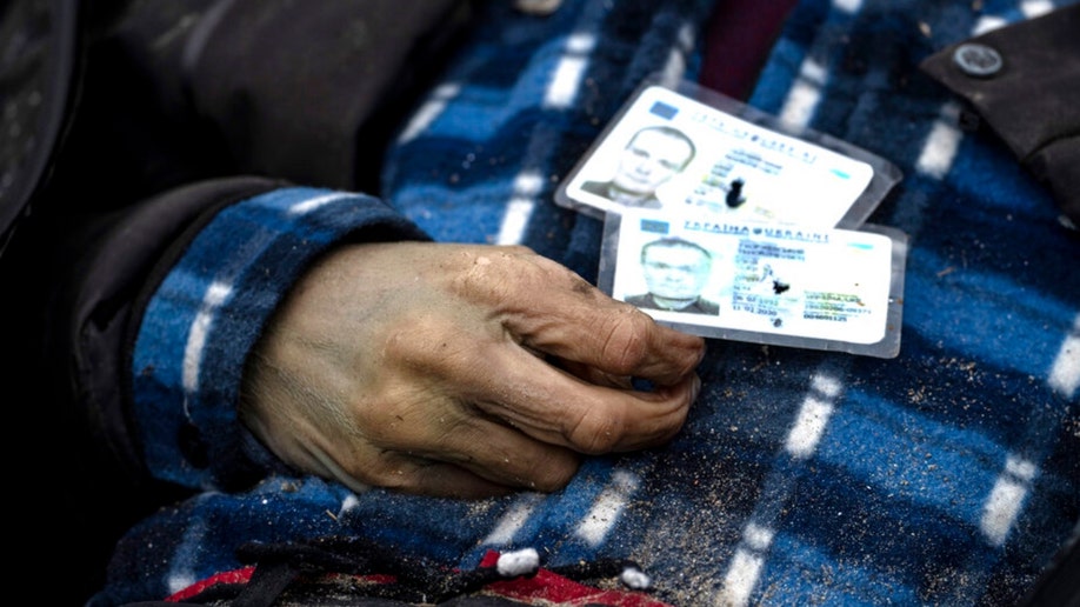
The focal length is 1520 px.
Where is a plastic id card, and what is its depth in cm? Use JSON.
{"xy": [722, 164], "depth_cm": 43.2}
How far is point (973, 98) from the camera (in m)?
0.434
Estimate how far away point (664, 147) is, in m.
0.436
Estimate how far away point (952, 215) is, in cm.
42.6
